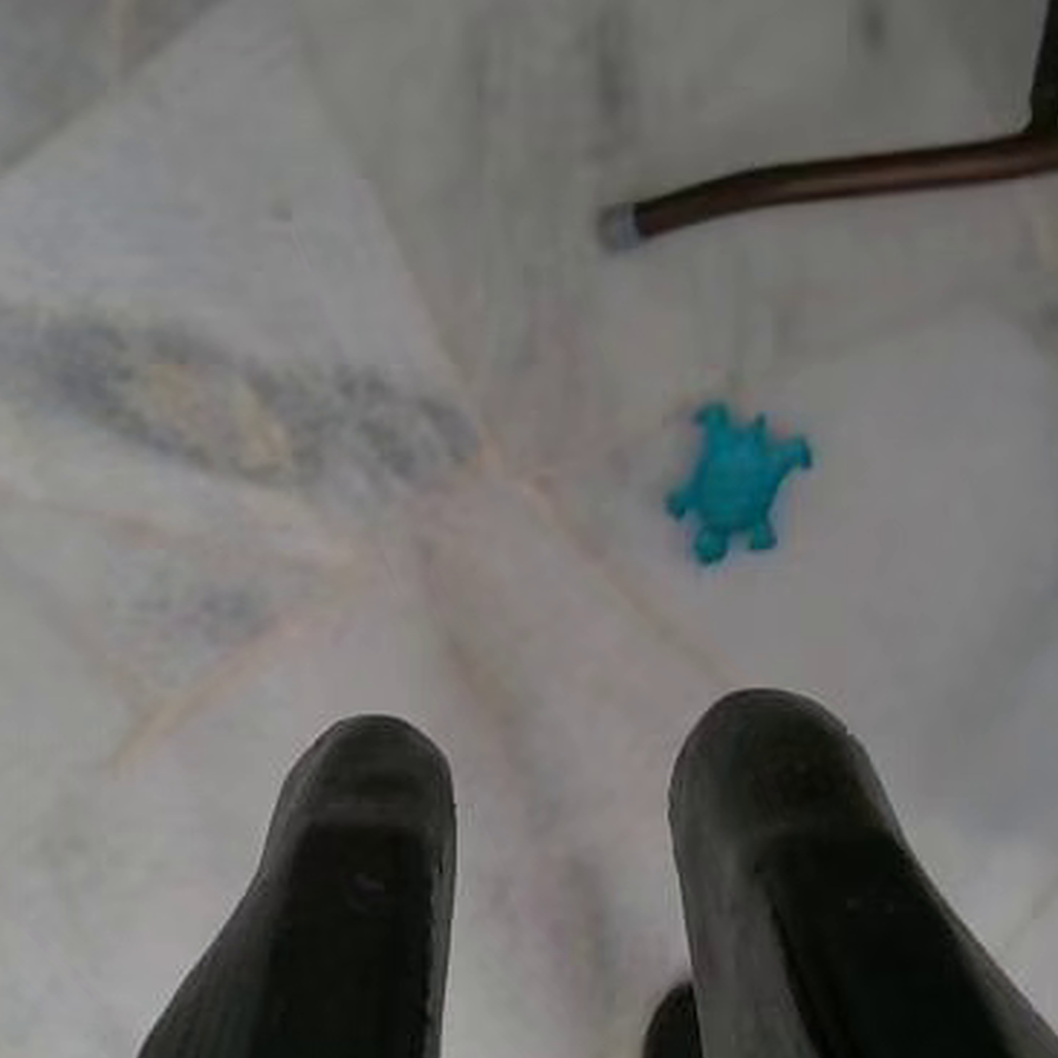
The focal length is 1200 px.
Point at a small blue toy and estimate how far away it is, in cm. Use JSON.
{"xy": [735, 475], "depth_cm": 67.8}
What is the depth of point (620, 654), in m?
0.675
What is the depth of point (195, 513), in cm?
68.1
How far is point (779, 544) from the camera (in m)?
0.684
